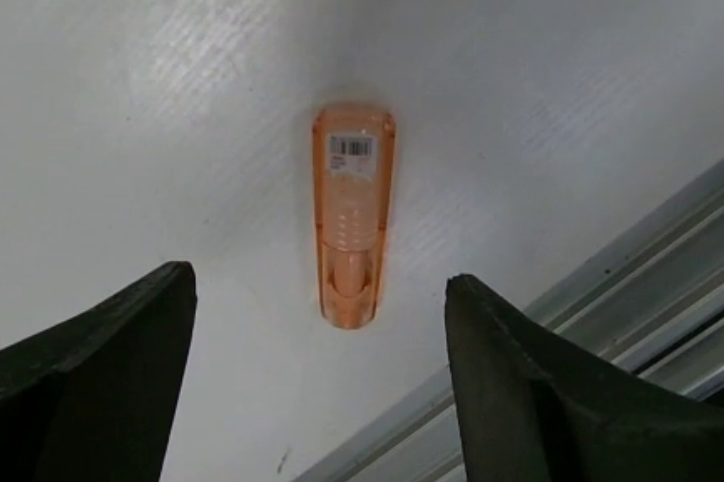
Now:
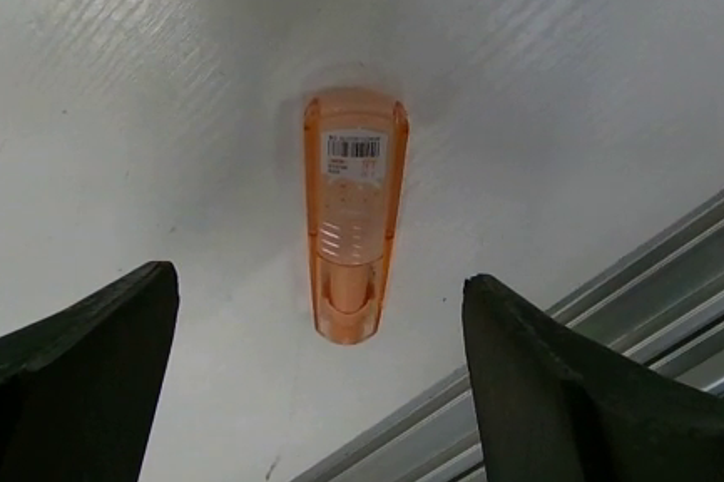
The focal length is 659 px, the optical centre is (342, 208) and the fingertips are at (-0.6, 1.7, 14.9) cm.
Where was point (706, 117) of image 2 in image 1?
[649, 134]
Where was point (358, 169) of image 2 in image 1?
[354, 165]
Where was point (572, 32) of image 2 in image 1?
[533, 57]
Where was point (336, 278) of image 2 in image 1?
[339, 265]
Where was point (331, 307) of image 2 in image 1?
[335, 292]
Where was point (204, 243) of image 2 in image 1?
[231, 235]
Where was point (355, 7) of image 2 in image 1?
[354, 37]
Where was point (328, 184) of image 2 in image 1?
[331, 178]
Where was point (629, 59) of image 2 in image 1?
[579, 81]
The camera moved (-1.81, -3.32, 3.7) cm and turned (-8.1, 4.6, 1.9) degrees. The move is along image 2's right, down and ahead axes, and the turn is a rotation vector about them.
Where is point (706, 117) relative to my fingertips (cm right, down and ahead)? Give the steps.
In image 1: (649, 134)
Lens distortion: small
Without the rotation = (649, 134) rotated by (8.1, -4.6, -1.9) degrees = (590, 32)
Disparity in x = 590 - 706 = -116 px
Pixels from centre = 590 - 342 = 248 px
Depth = (focal length × move right - pixels from centre × move ahead) / disparity = (659 × (-1.81) - 248 × 3.7) / (-116) = (-1192.79 - 917.6) / (-116) = -2110.39 / (-116) = 18.2 cm
Right of the camera = (x - centre x) × depth / focal length = (706 - 342) × 18.2 / 659 = 10.1 cm
Down from the camera = (y - centre y) × depth / focal length = (117 - 208) × 18.2 / 659 = -2.5 cm
Offset = (right, down, depth) - fingertips = (10.1, -2.5, 18.2) - (-0.6, 1.7, 14.9) = (10.7, -4.2, 3.3) cm
Would the fingertips close on that exact spot? no
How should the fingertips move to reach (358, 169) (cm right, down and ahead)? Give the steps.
In image 1: (354, 165)
Lens distortion: small
Without the rotation = (354, 165) rotated by (8.1, -4.6, -1.9) degrees = (298, 70)
Disparity in y = 70 - 169 = -99 px
Pixels from centre = 70 - 208 = -138 px
Depth = (focal length × move down - pixels from centre × move ahead) / disparity = (659 × (-3.32) - (-138) × 3.7) / (-99) = (-2187.88 - (-510.6)) / (-99) = -1677.28 / (-99) = 16.9 cm
Right of the camera = (x - centre x) × depth / focal length = (358 - 342) × 16.9 / 659 = 0.4 cm
Down from the camera = (y - centre y) × depth / focal length = (169 - 208) × 16.9 / 659 = -1.0 cm
Offset = (right, down, depth) - fingertips = (0.4, -1.0, 16.9) - (-0.6, 1.7, 14.9) = (1.0, -2.7, 2.0) cm
Would the fingertips close on that exact spot? no
